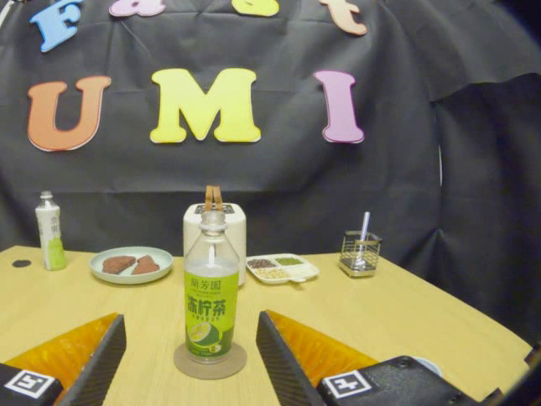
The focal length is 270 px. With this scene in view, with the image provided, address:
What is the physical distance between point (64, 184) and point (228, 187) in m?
0.518

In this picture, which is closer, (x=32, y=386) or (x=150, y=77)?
(x=32, y=386)

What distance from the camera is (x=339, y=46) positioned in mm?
835

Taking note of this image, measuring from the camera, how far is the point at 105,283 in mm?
463

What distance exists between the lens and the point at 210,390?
229mm

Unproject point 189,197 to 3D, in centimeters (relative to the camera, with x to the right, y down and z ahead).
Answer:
(-23.4, -1.9, 75.8)

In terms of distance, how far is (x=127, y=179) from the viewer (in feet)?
2.334

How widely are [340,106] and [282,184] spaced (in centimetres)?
37.6

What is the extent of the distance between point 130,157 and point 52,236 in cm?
36.4

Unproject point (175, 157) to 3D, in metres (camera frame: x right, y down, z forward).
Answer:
(-0.272, -0.157, 0.747)

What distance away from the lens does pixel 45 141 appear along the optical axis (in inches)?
24.20

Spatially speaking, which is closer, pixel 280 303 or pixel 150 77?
pixel 280 303

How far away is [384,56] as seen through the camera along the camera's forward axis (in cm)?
87.5

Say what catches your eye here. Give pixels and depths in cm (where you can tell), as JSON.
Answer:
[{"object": "bottle", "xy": [211, 290], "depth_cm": 26.2}, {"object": "white box", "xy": [234, 229], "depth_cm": 50.3}, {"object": "divided tray", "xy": [283, 268], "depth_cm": 61.5}, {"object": "round coaster", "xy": [210, 363], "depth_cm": 27.6}, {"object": "plate", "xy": [132, 265], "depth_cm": 56.4}, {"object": "wire holder", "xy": [360, 252]}]

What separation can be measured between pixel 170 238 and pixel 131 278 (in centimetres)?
29.5

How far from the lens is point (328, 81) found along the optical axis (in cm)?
82.9

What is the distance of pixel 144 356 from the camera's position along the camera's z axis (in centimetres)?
26.8

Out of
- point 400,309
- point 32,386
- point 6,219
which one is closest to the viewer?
point 32,386
